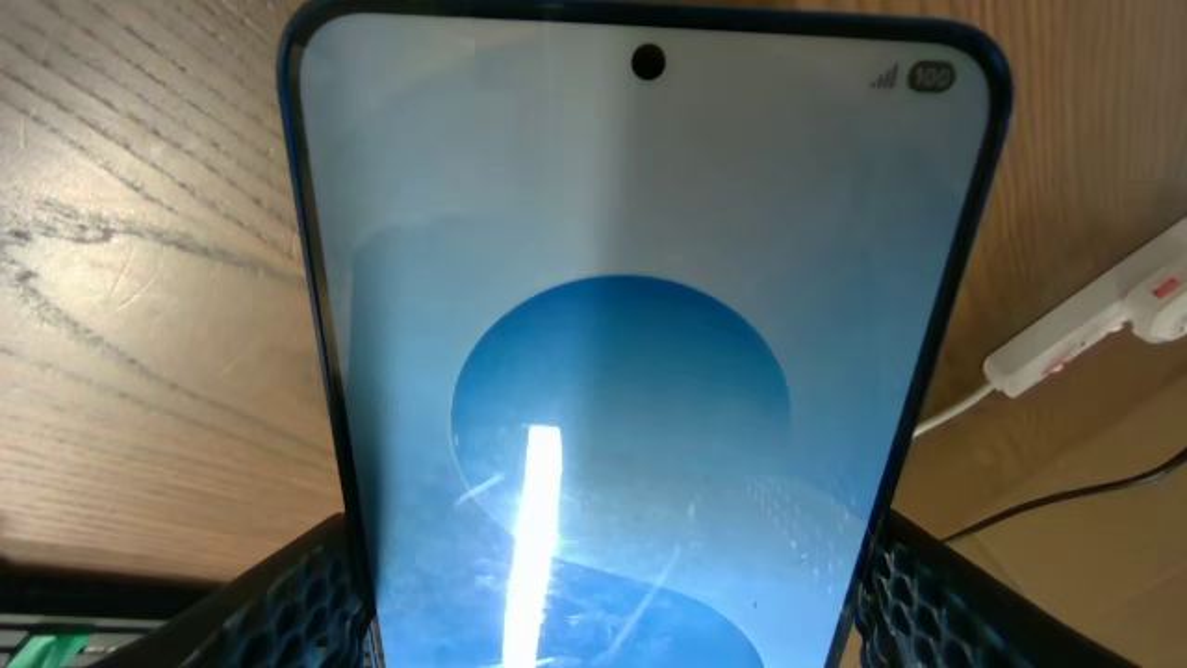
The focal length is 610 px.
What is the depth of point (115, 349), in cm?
21.5
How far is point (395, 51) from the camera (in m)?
0.060
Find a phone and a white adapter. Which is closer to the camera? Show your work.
Phone: at (640, 201), depth ≈ 6.5 cm
White adapter: at (1135, 295), depth ≈ 45.3 cm
Comparison: 6.5 < 45.3
Closer: phone
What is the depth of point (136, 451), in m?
0.249
